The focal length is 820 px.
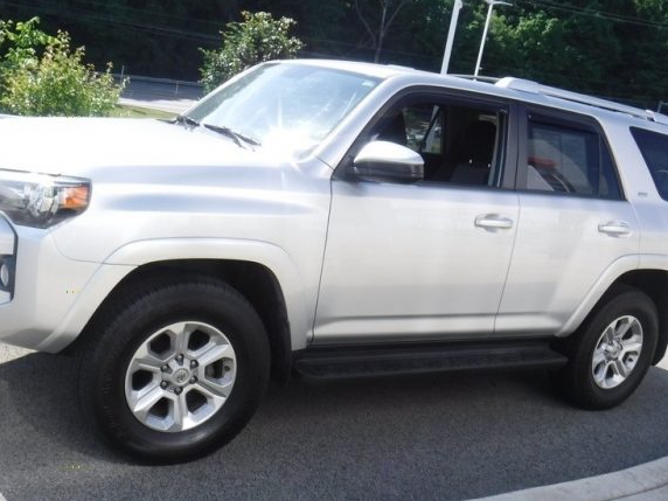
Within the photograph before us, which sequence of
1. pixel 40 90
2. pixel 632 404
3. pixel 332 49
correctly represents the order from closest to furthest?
1. pixel 632 404
2. pixel 40 90
3. pixel 332 49

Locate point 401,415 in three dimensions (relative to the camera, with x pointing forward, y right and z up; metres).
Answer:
(4.95, 0.40, -0.99)

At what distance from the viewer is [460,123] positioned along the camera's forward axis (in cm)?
499

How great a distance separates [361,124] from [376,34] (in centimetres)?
7481

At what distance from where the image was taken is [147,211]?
3.51 meters

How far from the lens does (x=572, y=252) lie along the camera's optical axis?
500 cm

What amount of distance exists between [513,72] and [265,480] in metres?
78.0

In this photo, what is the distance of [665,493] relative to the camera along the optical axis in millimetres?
4346

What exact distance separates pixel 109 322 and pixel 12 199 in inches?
26.5

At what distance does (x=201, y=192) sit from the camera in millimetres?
3665

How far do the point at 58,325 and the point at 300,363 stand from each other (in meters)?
1.21

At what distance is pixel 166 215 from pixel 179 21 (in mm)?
64602

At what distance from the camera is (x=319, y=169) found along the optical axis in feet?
13.2

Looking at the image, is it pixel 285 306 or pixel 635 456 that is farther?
pixel 635 456

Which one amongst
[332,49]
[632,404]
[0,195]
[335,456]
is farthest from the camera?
[332,49]

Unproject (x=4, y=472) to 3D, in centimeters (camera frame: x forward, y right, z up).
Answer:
(354, -144, -97)

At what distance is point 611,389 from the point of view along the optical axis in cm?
552

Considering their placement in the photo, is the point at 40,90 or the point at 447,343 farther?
the point at 40,90

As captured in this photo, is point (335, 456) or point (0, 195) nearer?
point (0, 195)

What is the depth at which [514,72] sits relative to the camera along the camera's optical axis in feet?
255

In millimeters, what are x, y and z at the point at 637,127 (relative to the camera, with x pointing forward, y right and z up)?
(5552, 2025, 822)

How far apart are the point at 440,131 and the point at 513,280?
3.34 feet

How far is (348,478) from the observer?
4048 mm
